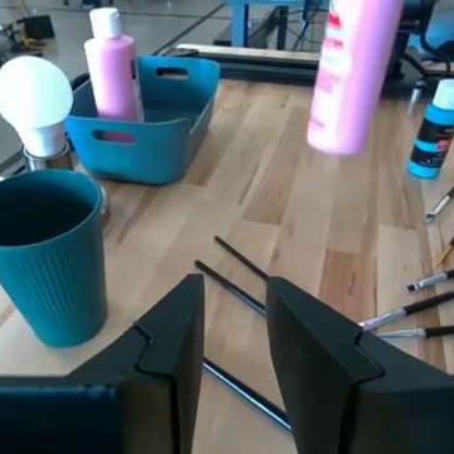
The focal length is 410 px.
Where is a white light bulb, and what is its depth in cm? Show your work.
Pixel: (30, 83)
Edges: (10, 123), (69, 82)
Span in the image = √((69 - 10)² + (123 - 82)²) = 72 px
Actual span ≈ 5.7 cm
Distance = focal length × actual span / span in the image = 410 × 5.7 / 72 = 32.5 cm
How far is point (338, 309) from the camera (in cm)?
30.9
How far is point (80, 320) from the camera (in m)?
0.276
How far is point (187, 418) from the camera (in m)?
0.072
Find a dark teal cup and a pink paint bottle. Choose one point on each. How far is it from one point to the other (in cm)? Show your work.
Dark teal cup: pixel (30, 226), depth ≈ 28.5 cm
Pink paint bottle: pixel (342, 61), depth ≈ 29.1 cm
Gap in the image plane ≈ 25.0 cm
Depth gap = 29.1 - 28.5 = 0.6 cm
Distance = √(gap in the image plane² + depth gap²) = √(25.0² + 0.6²) = 25.0 cm
